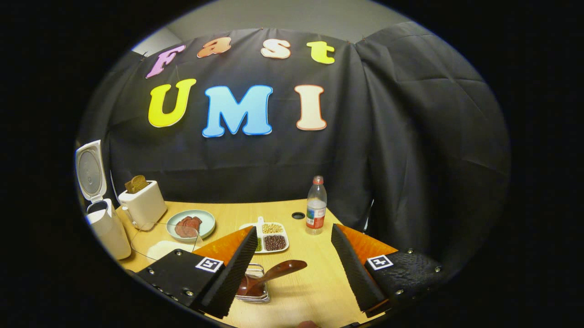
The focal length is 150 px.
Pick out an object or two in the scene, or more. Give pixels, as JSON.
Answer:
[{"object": "wooden spoon", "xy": [274, 273]}]

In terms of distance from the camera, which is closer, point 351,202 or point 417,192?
point 417,192

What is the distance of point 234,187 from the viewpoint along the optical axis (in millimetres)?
709

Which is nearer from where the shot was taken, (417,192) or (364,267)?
(364,267)

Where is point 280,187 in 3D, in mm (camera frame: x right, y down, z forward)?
(-68, 124, 756)

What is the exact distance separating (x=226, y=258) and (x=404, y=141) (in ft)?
2.519

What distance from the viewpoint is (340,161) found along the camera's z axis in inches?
30.96

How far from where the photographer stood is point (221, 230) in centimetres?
42.2

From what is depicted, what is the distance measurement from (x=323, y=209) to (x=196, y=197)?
679 mm

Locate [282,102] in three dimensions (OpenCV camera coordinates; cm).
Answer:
(-5.5, -36.8, 68.1)

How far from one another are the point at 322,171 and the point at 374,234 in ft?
1.690

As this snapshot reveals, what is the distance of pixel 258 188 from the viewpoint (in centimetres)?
73.6

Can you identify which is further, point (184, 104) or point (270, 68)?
point (270, 68)

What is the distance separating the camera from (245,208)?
0.594m

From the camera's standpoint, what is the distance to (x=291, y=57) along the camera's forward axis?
24.96 inches

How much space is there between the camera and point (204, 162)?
651 mm

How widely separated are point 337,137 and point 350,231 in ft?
2.403

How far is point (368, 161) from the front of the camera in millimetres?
731
